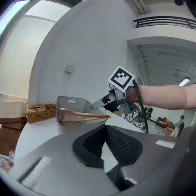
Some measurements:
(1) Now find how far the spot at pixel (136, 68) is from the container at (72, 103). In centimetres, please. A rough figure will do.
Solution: 219
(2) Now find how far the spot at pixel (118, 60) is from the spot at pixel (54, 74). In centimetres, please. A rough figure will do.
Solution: 109
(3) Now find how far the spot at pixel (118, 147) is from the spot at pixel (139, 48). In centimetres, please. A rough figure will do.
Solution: 217
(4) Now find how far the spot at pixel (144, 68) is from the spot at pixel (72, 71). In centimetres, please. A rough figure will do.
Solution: 278
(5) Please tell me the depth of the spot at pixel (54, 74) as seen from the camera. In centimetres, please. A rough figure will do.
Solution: 51
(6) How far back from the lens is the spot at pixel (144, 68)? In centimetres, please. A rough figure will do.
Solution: 186
